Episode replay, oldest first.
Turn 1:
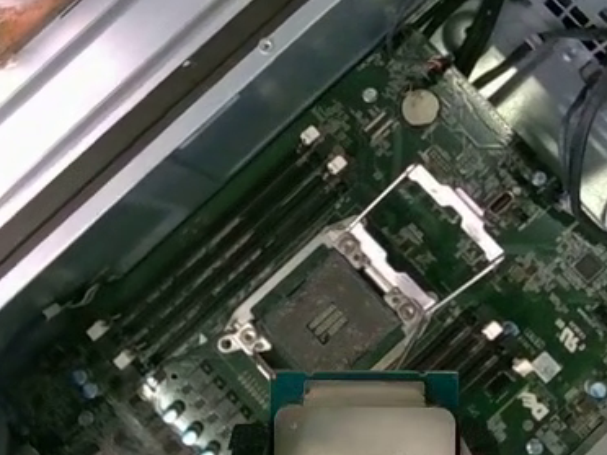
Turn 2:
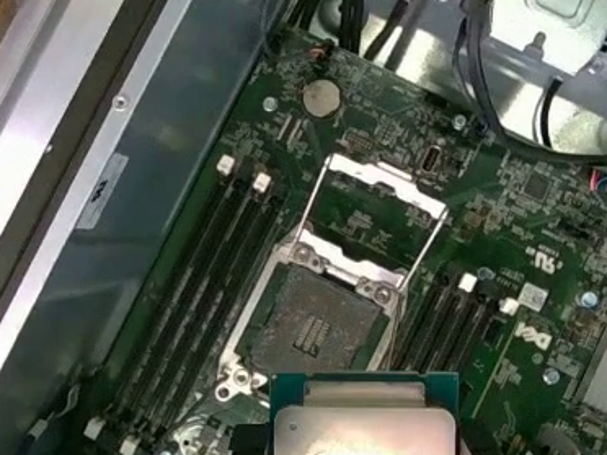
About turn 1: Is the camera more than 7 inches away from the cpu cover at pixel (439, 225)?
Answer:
yes
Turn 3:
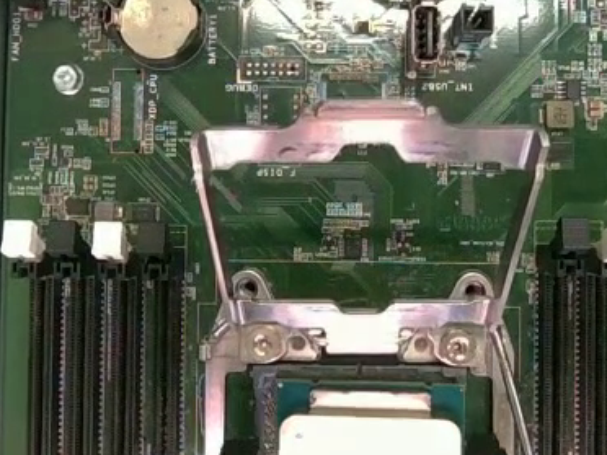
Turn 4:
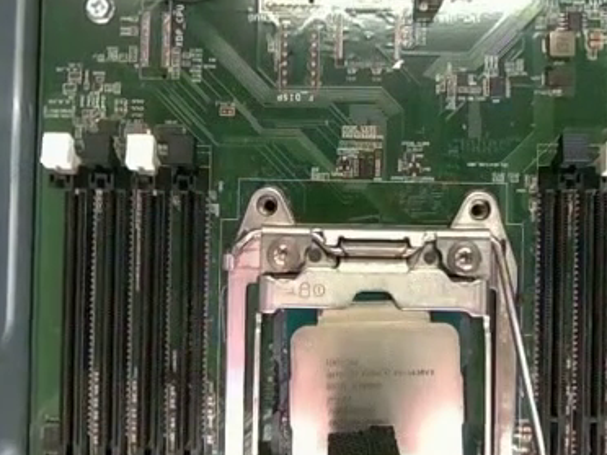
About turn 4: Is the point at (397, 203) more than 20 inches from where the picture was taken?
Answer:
no
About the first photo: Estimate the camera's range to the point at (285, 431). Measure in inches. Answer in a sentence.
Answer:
That's 6.0 inches.
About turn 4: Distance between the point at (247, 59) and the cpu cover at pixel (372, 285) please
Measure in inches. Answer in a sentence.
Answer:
It comes to 2.7 inches.
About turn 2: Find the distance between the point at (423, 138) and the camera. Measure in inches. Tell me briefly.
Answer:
Looks like 13.4 inches.
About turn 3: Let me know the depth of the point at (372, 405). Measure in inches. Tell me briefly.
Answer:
Maybe 5.9 inches.
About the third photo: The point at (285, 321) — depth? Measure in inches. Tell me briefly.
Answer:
6.0 inches.
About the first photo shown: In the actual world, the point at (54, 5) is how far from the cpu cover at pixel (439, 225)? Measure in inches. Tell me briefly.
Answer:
Around 9.9 inches, point to point.
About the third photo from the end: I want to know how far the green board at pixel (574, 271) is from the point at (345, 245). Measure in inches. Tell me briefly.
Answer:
approx 4.8 inches
